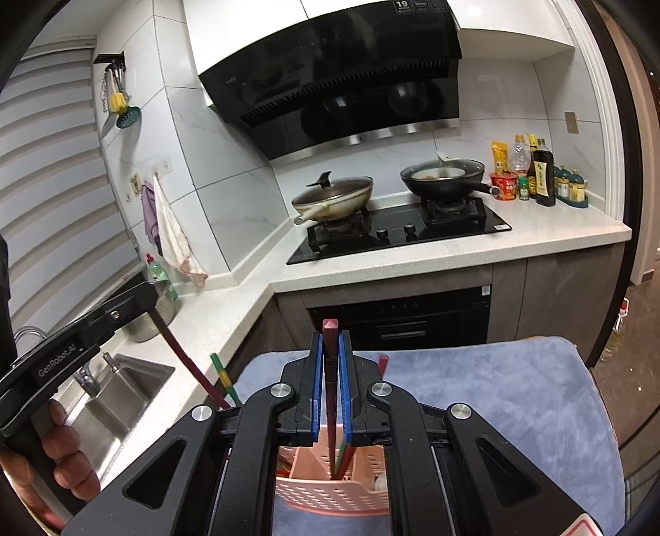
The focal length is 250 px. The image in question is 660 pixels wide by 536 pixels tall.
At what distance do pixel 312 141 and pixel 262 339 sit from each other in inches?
33.30

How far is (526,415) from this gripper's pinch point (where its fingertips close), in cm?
34.7

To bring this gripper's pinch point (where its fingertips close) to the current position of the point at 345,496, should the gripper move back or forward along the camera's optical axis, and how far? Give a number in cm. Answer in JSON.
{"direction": "forward", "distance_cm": 5.1}

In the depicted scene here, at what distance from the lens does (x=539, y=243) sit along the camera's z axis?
542 millimetres

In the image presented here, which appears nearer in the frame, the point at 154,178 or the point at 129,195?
the point at 154,178

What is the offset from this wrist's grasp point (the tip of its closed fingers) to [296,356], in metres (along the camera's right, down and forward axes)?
(-0.078, 0.137, 0.413)

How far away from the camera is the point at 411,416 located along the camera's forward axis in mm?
64

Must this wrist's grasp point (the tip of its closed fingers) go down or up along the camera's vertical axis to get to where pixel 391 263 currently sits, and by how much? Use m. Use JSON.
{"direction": "up", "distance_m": 0.075}

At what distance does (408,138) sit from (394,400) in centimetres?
118.5

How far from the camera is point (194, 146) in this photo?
27.04 inches

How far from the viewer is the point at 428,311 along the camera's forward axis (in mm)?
754

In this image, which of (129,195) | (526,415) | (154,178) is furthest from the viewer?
(129,195)

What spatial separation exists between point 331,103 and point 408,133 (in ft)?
1.24

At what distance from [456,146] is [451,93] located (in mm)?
282

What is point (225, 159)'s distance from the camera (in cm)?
84.9

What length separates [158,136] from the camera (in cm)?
61.7

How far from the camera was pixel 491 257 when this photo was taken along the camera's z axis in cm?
60.3

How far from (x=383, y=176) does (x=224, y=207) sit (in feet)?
2.36

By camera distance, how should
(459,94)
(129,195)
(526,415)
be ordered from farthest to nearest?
(459,94) → (129,195) → (526,415)

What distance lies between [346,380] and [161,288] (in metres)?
0.94

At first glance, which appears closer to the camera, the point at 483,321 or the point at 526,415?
the point at 526,415

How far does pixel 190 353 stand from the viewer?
1.868 feet

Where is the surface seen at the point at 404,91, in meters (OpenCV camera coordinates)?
(0.280, -0.717, 0.766)

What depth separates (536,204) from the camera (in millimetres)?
758

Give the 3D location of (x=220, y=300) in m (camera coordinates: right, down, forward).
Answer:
(-0.370, 0.077, 0.792)

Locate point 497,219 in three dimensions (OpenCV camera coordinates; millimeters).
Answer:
(561, -197, 719)
